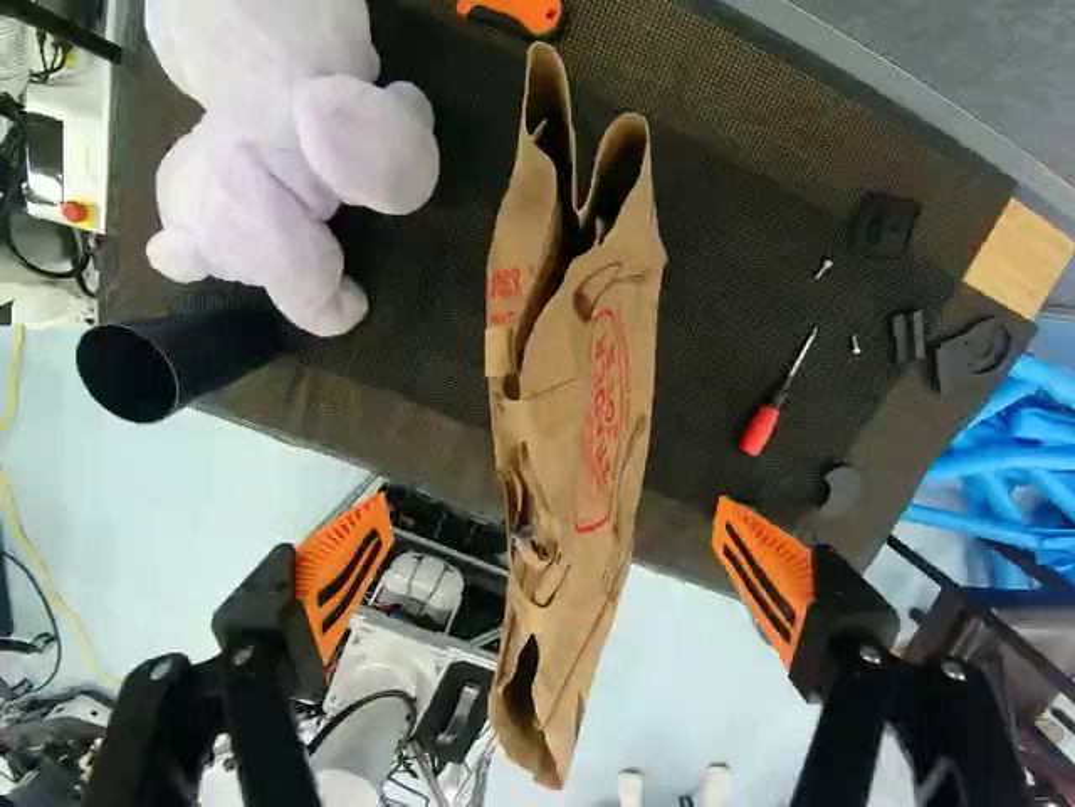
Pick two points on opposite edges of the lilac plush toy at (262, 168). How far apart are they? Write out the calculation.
True size: about 22.9 cm
Edge pixels: (158, 168), (437, 168)
Apparent size = 437 - 158 = 279 px
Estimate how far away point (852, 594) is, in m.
0.116
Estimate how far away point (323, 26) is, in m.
0.251
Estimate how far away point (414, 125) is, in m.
0.321
